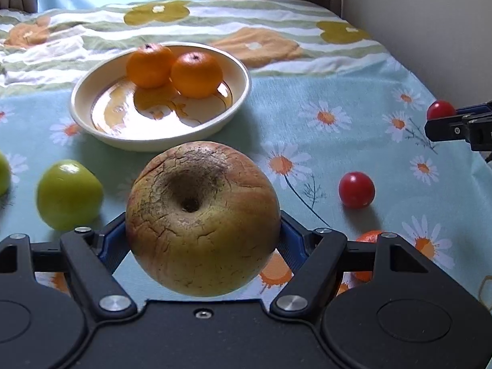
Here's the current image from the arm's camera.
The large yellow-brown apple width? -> around 0.064 m
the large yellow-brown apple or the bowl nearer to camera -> the large yellow-brown apple
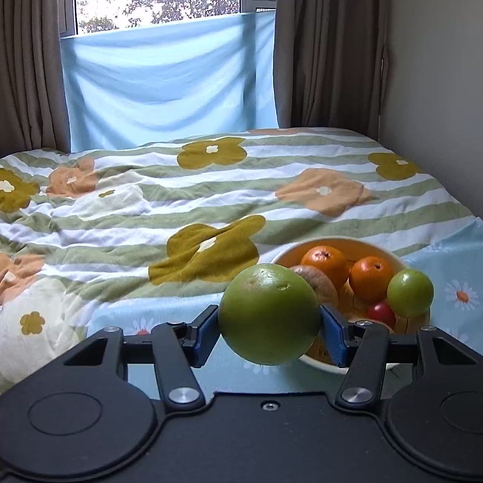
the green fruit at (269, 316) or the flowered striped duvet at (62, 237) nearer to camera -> the green fruit
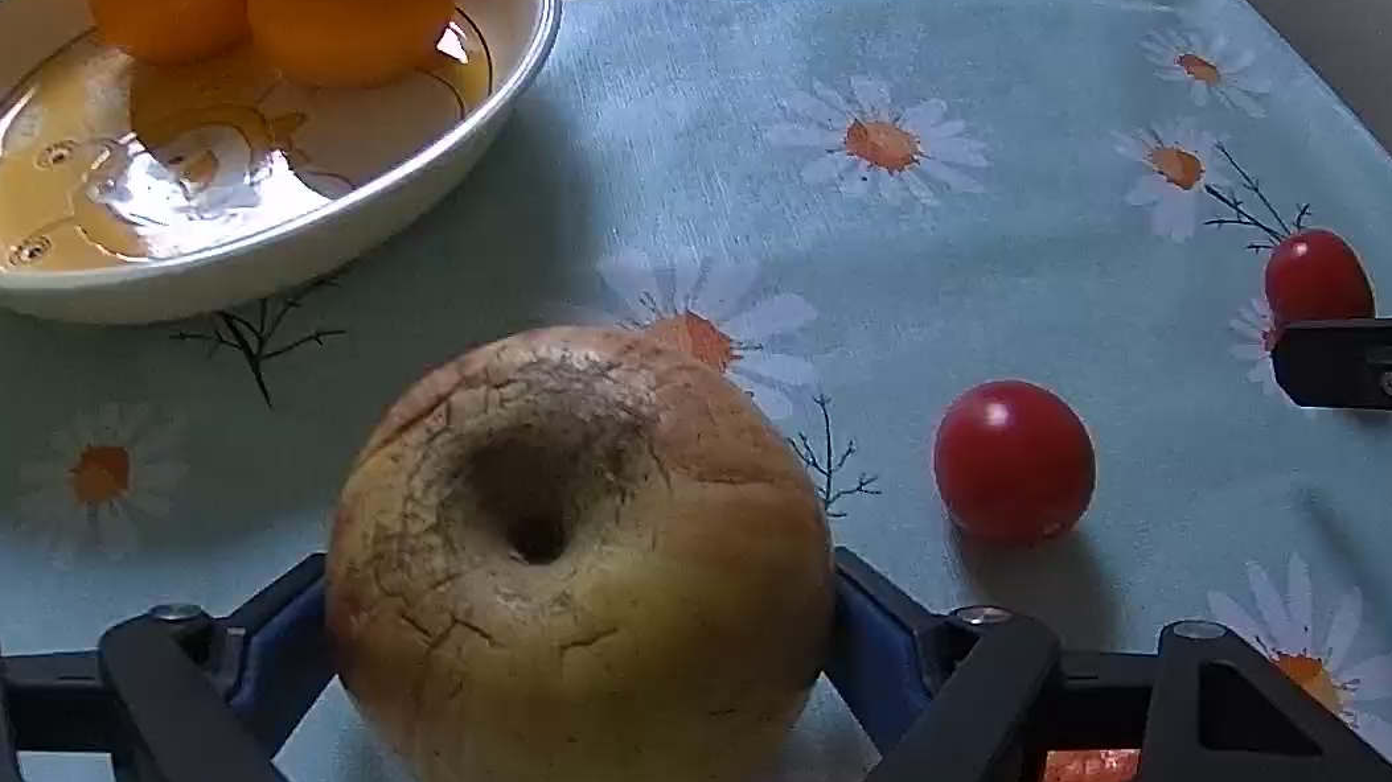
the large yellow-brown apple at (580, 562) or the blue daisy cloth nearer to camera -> the large yellow-brown apple
